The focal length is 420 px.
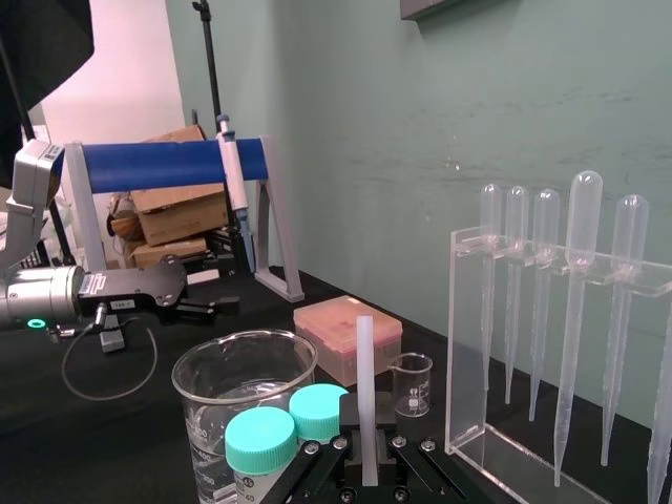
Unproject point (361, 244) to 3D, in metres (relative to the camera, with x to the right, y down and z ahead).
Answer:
(0.060, -0.041, 1.148)

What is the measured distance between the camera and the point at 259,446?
0.19 metres

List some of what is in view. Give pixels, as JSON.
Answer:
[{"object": "rod", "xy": [364, 370]}]

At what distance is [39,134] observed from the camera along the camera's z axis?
2.20 meters

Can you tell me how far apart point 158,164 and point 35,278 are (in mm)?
270

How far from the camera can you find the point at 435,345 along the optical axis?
526 mm

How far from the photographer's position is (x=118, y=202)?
202.3 centimetres

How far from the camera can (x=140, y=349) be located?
55.9 centimetres

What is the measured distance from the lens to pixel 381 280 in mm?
1104

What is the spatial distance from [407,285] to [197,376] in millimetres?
770

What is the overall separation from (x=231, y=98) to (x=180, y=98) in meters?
0.94

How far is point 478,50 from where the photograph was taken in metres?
0.73

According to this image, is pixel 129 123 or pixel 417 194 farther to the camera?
pixel 129 123

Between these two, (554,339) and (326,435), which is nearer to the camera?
(326,435)

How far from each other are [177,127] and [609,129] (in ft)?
8.08

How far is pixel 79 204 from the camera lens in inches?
21.14

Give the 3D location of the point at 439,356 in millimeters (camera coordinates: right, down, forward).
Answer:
(121, 119, 503)

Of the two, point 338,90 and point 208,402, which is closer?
point 208,402
